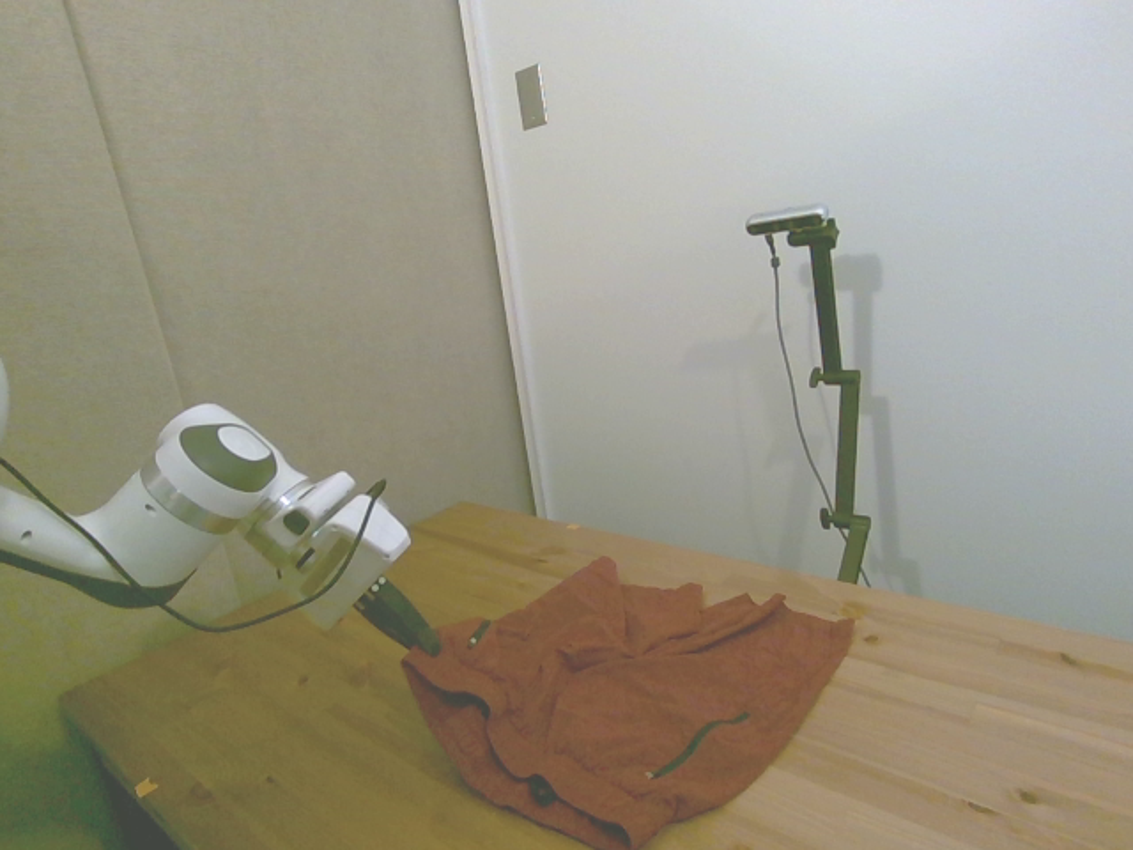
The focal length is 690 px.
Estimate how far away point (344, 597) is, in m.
0.728
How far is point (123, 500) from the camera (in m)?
0.600
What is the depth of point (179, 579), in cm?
63.0
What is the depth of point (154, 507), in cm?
59.1
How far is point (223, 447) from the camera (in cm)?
61.4
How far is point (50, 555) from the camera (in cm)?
54.9
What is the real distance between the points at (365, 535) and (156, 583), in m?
0.181
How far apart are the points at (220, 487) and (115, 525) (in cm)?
9.3
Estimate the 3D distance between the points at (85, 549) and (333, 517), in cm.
19.8
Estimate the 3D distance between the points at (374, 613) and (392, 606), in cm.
2.7
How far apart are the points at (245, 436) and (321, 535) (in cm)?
11.9
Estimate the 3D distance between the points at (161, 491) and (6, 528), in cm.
10.6
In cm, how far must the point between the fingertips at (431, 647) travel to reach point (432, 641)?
0.9
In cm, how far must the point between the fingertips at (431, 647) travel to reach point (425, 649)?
1.5
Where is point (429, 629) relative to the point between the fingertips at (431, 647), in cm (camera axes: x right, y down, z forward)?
-0.2, -1.9, -0.2
